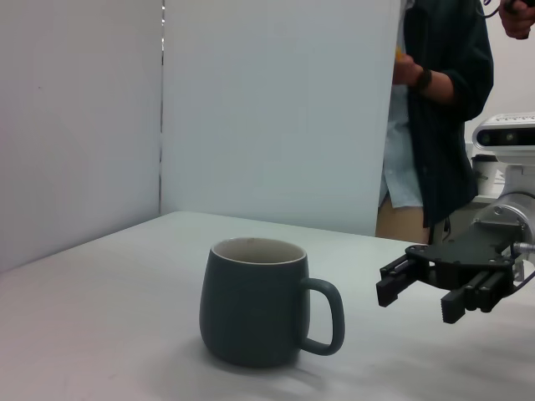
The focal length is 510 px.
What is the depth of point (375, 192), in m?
0.91
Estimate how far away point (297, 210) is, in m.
0.95
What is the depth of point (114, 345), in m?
0.44
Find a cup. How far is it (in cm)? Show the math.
Position in the image: (255, 300)
Edge pixels: (201, 302), (342, 302)
Size in the image = 342 − 201 = 141 px
True size ≈ 11.7 cm
Depth = focal length × true size ÷ size in the image = 510 × 11.7 ÷ 141 = 42.3 cm
